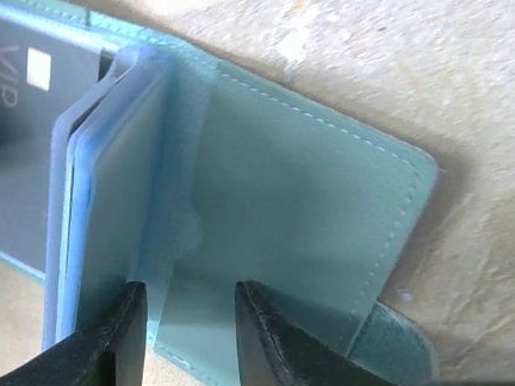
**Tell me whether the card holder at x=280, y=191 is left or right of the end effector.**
Right.

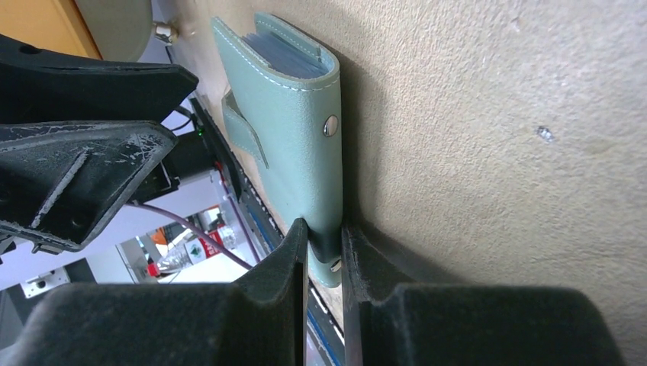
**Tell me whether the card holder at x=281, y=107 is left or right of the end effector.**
Left.

